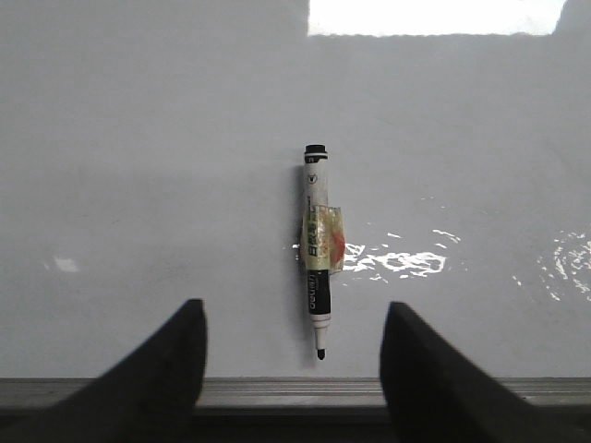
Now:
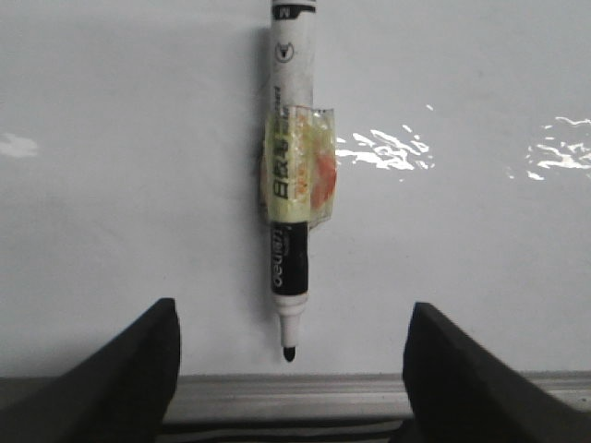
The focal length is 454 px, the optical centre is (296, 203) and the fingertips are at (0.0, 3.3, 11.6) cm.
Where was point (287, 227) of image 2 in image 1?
[318, 272]
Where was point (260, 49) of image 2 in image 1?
[299, 177]
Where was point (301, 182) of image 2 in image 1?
[324, 246]
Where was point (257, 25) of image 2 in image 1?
[297, 165]
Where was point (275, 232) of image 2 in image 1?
[310, 276]
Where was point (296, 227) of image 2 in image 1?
[323, 272]
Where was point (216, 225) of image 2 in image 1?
[274, 278]
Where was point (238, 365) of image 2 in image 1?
[288, 371]
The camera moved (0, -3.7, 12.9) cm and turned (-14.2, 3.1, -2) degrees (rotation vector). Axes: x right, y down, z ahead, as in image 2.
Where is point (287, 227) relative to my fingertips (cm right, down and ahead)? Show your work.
Match in image 1: (318, 272)
Lens distortion: small
With the camera's turn undone = (318, 272) rotated by (14.2, -3.1, 2) degrees = (293, 159)
Shift in y = 159 - 227 = -68 px
Pixels from centre = 159 - 203 = -44 px
Depth = (focal length · move down - pixels from centre · move ahead) / shift = (454 · (-3.7) - (-44) · 12.9) / (-68) = (-1679.8 - (-567.6)) / (-68) = -1112.2 / (-68) = 16.4 cm
Right of the camera = (x - centre x) · depth / focal length = (287 - 296) · 16.4 / 454 = -0.3 cm
Down from the camera = (y - centre y) · depth / focal length = (227 - 203) · 16.4 / 454 = 0.9 cm
From the fingertips = (right, down, depth) - fingertips = (-0.3, 0.9, 16.4) - (0.0, 3.3, 11.6) = (-0.3, -2.4, 4.8) cm
Is that point where the fingertips would close? no
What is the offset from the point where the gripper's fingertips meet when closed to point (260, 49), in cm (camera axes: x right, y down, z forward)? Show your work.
Match in image 1: (299, 177)
Lens distortion: small, but the shift is too small to rely on once the turn is undone
Depth ≈ 17.7 cm
Right of the camera = (x - centre x) · depth / focal length = (260 - 296) · 17.7 / 454 = -1.4 cm
Down from the camera = (y - centre y) · depth / focal length = (49 - 203) · 17.7 / 454 = -6.0 cm
From the fingertips = (right, down, depth) - fingertips = (-1.4, -6.0, 17.7) - (0.0, 3.3, 11.6) = (-1.4, -9.3, 6.1) cm
Is that point where the fingertips would close? no
